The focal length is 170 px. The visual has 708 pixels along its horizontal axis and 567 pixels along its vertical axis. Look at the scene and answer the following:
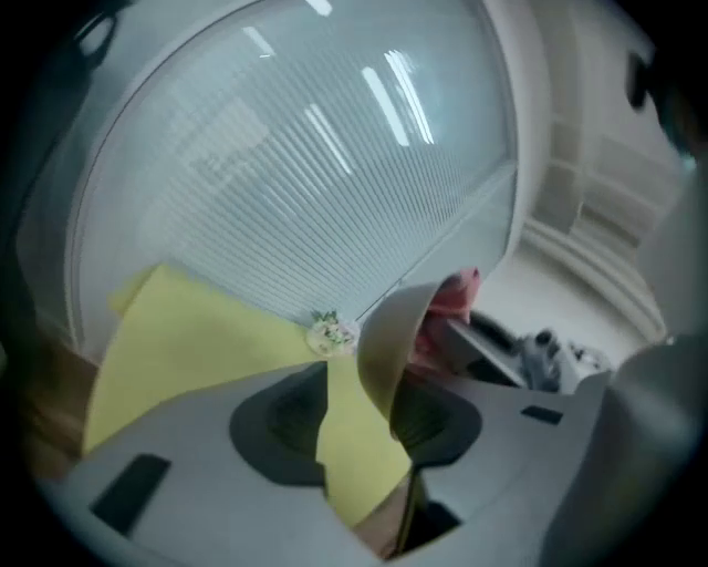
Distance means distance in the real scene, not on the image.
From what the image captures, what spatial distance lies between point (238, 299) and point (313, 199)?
0.374 meters

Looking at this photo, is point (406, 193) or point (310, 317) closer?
point (406, 193)

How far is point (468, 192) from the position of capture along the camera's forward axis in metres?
0.676

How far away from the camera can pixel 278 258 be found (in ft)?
1.533

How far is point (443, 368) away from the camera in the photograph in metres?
0.127

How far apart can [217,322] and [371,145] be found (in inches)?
24.38

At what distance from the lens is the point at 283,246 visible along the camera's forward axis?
17.94 inches

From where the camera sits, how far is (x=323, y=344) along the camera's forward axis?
0.550m

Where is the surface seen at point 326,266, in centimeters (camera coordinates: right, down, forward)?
(-9.6, -5.6, 56.2)

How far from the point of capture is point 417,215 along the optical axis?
24.25 inches

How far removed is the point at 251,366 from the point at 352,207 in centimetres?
50.5

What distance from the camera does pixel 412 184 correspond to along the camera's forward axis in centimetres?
52.4

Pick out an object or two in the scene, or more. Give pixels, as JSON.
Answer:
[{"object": "tan bowl", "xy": [387, 344]}]

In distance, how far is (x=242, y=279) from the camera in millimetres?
446

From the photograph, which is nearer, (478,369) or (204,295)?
(478,369)

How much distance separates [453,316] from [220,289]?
0.559 metres

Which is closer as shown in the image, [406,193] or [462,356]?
[462,356]

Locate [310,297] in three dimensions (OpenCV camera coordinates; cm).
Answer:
(-16.5, 5.4, 60.2)
